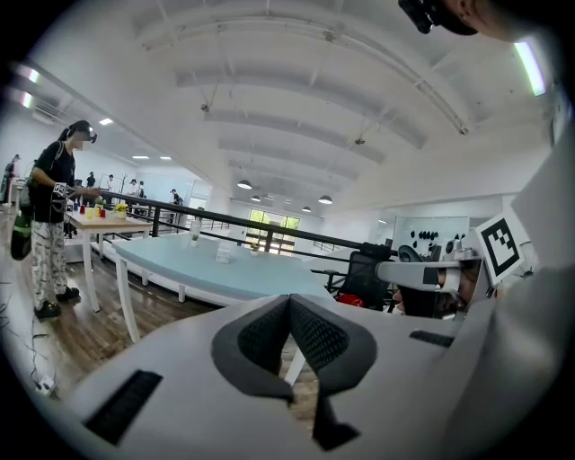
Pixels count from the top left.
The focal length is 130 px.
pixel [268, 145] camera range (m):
4.3
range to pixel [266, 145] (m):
4.3
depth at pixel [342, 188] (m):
6.0
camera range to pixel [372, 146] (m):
3.2
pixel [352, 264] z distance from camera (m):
1.5
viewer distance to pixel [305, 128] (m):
3.3
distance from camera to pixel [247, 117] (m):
3.1
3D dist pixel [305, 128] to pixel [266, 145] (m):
1.6
